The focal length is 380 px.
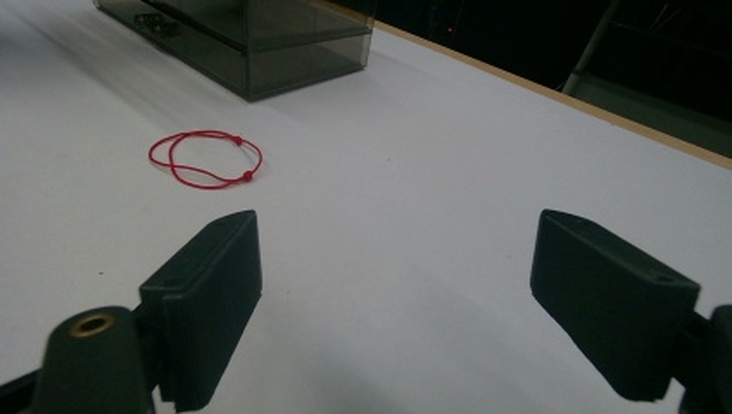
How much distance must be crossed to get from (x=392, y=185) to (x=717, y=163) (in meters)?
0.366

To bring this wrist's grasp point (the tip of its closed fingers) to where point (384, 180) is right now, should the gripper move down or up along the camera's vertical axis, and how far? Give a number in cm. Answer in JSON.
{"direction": "up", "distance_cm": 2.2}

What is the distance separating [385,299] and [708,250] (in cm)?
21.2

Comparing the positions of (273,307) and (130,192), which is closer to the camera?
(273,307)

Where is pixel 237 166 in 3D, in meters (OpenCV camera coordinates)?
(-0.072, -0.023, 0.211)

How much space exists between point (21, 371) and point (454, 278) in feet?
0.514

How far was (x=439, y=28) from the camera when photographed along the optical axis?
6.047 feet

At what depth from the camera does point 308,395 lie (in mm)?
125

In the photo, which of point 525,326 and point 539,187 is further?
point 539,187

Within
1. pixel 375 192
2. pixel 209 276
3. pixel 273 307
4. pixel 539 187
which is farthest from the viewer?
pixel 539 187

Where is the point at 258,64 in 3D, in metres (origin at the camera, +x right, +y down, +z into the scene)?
(-0.073, -0.097, 0.256)

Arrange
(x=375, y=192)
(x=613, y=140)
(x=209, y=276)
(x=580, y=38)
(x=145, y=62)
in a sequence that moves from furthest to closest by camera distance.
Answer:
(x=580, y=38), (x=613, y=140), (x=145, y=62), (x=375, y=192), (x=209, y=276)

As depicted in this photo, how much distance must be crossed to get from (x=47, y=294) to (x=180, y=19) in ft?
0.734

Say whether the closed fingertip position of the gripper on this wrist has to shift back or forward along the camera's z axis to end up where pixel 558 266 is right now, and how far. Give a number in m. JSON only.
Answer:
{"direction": "back", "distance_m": 0.026}

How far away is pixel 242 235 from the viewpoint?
0.269ft

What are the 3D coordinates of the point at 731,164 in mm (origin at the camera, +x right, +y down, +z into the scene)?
(366, -42, 373)

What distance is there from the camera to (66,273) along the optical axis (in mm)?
143

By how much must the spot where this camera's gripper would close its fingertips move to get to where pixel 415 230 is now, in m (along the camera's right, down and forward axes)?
(0.017, 0.006, 0.084)

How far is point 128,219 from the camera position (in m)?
0.169

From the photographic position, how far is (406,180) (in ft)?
0.751

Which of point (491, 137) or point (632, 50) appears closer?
point (491, 137)

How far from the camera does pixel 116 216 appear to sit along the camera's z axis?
0.555ft

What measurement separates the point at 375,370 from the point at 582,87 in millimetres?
1697

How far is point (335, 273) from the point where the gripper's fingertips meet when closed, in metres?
0.062

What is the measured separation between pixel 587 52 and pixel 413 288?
5.287 feet

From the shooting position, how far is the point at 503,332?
157 millimetres

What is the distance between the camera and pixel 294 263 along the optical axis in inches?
6.56
